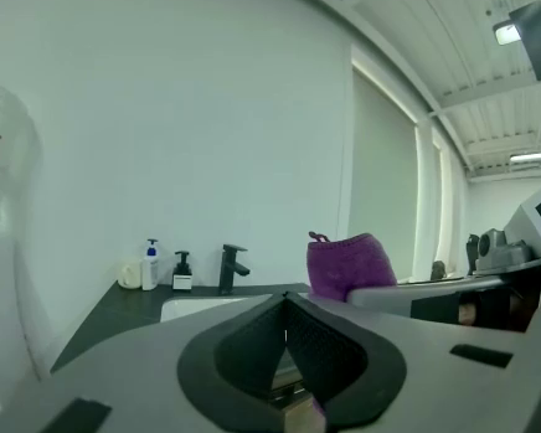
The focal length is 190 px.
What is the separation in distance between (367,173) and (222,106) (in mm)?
1279

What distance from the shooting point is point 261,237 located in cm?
83.7

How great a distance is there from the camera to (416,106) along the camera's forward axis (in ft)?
5.654

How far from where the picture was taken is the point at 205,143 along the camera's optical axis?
2.321 feet

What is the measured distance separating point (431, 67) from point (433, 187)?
147.8 cm

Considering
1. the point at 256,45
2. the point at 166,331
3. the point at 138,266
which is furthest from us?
the point at 256,45

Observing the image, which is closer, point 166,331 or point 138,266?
point 166,331

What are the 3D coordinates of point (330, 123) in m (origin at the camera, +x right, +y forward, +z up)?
(0.362, 1.012, 0.558)

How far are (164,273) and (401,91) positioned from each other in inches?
103.38

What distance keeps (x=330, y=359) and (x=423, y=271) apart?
9.057 ft

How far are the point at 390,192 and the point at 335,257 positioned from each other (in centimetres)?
191.8

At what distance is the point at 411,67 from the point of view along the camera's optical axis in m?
1.337

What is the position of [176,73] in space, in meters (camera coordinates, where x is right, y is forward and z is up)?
(-0.407, 0.623, 0.600)

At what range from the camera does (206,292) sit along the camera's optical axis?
678 mm

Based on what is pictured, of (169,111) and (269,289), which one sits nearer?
(169,111)

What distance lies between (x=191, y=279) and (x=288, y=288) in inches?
16.96

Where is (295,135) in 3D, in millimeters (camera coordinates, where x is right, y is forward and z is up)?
(130, 901, 414)

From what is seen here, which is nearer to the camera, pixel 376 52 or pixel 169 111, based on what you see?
pixel 169 111

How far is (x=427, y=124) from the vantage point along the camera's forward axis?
1.953 m

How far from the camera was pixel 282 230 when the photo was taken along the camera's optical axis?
0.883 m

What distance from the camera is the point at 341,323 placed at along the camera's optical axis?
0.234 feet

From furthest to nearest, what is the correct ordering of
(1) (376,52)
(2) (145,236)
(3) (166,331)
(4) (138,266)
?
(1) (376,52)
(2) (145,236)
(4) (138,266)
(3) (166,331)

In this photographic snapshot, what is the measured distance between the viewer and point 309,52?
0.932 meters
